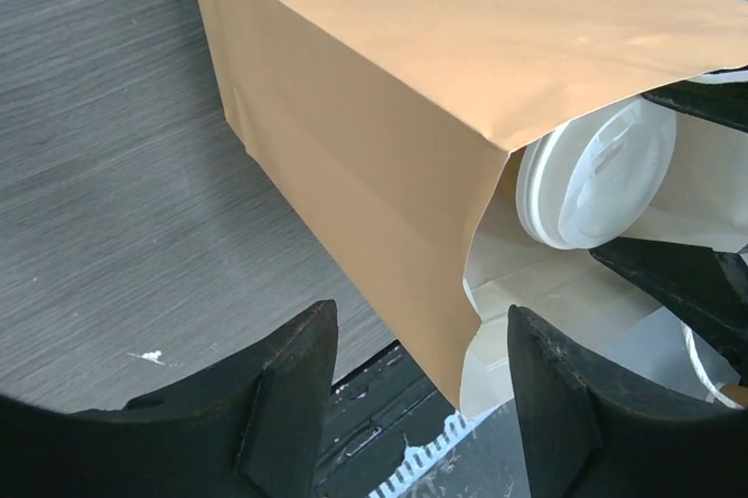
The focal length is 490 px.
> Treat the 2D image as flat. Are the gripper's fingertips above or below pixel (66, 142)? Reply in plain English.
The gripper's fingertips appear below pixel (66, 142) in the 2D image.
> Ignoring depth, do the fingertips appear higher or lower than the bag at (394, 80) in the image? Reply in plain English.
The fingertips are lower in the image.
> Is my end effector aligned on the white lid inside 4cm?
no
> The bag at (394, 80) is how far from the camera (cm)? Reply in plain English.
The bag has a depth from the camera of 13cm.
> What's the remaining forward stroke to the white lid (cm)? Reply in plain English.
The along-axis distance from the fingertips to the white lid works out to 8cm.
